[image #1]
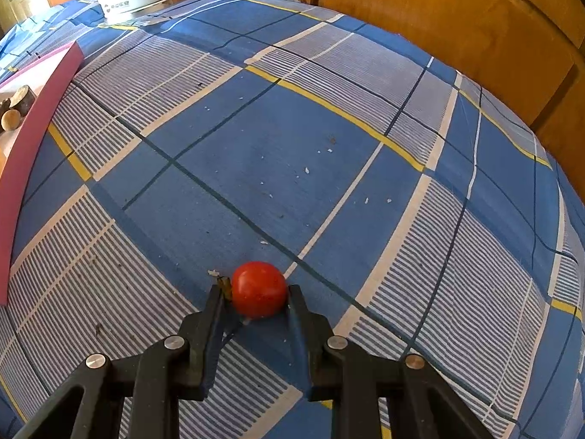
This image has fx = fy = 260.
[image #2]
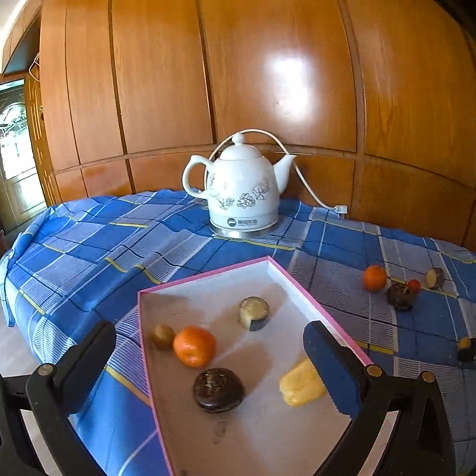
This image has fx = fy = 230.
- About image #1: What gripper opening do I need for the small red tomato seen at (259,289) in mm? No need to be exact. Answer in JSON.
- {"result_mm": 25}
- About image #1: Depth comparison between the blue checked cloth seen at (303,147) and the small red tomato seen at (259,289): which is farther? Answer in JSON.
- {"result": "blue checked cloth"}
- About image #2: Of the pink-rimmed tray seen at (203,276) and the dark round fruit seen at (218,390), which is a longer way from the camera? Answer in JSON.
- {"result": "pink-rimmed tray"}
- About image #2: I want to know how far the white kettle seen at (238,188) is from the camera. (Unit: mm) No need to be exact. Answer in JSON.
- {"result_mm": 393}
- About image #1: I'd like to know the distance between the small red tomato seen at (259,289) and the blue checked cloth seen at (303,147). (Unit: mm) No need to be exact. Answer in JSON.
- {"result_mm": 98}
